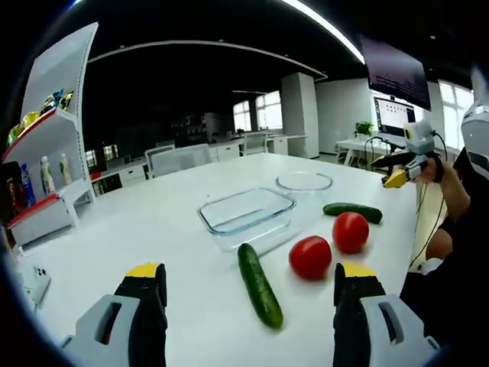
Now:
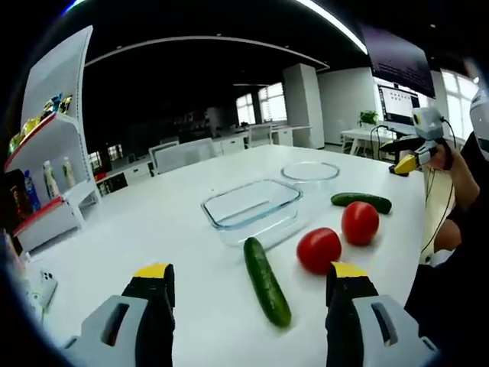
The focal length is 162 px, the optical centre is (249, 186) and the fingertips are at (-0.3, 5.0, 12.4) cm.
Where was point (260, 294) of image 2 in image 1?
[253, 297]
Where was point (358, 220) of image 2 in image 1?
[349, 230]
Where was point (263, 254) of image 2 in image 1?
[257, 259]
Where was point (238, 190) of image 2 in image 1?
[234, 197]
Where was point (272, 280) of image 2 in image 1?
[265, 284]
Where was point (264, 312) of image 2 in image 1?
[257, 314]
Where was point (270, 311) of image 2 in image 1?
[263, 313]
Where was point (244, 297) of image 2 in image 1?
[237, 300]
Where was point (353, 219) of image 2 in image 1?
[344, 228]
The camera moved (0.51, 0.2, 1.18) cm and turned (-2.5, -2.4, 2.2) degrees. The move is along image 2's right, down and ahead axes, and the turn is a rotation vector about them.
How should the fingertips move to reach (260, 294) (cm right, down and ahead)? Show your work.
In image 1: (253, 297)
Lens distortion: too large to triangulate
Depth by eye ≈ 16.2 cm
Right of the camera ≈ 1.2 cm
Down from the camera ≈ 13.0 cm
Offset = (right, down, depth) − fingertips = (1.2, 13.0, 16.2) − (-0.3, 5.0, 12.4) = (1.5, 8.0, 3.8) cm
Between the fingers? no
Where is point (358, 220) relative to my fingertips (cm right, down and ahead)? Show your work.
In image 1: (349, 230)
Lens distortion: too large to triangulate
Depth by eye ≈ 21.1 cm
Right of the camera ≈ 17.3 cm
Down from the camera ≈ 5.5 cm
Offset = (right, down, depth) − fingertips = (17.3, 5.5, 21.1) − (-0.3, 5.0, 12.4) = (17.6, 0.5, 8.7) cm
Between the fingers? no
